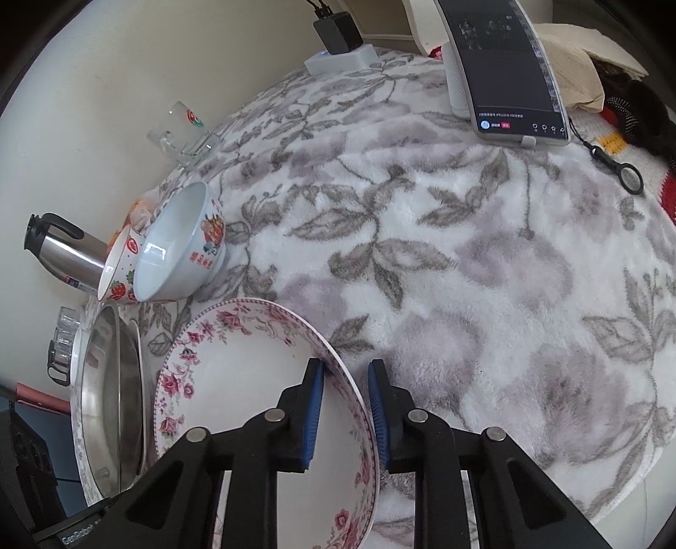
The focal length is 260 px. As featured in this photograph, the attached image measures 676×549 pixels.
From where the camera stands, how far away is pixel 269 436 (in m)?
0.07

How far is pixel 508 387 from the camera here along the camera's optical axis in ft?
0.32

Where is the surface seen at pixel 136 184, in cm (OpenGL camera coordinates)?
(-48.6, 26.7, -42.4)

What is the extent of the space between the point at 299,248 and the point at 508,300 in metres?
0.13

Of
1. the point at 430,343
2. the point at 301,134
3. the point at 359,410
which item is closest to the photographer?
the point at 359,410

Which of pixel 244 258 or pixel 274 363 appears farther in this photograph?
pixel 244 258

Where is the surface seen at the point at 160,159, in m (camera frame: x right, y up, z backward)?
(-0.410, 0.311, -0.415)

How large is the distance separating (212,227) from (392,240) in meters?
0.13

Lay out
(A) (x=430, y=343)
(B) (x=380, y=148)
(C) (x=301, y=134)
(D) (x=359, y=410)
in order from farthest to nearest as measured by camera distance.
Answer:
1. (C) (x=301, y=134)
2. (B) (x=380, y=148)
3. (A) (x=430, y=343)
4. (D) (x=359, y=410)

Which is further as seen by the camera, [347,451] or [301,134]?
[301,134]

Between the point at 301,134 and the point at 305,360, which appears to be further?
the point at 301,134

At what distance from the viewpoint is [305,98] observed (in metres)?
0.27

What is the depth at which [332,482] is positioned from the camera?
0.355 feet

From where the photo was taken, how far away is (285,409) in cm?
8.6

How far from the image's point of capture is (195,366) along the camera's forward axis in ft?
0.55

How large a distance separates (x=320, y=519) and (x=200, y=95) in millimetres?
652

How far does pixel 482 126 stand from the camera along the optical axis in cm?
12.7

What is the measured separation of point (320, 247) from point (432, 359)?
0.10 meters

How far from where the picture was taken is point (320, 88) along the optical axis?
0.887 feet

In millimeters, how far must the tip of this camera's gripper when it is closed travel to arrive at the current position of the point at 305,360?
23

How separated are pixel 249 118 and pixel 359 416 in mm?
436

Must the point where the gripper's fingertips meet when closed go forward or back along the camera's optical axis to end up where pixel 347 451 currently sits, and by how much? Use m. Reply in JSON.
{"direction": "back", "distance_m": 0.019}

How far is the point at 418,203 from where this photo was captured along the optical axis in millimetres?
146

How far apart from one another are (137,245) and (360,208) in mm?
284

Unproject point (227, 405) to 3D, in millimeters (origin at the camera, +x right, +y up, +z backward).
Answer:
(-79, -74, -155)

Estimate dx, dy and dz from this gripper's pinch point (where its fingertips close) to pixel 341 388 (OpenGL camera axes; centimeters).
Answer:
(-0.2, -0.6, 1.4)

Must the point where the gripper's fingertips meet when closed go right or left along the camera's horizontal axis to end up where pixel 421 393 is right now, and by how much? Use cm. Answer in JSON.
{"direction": "right", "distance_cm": 3.6}
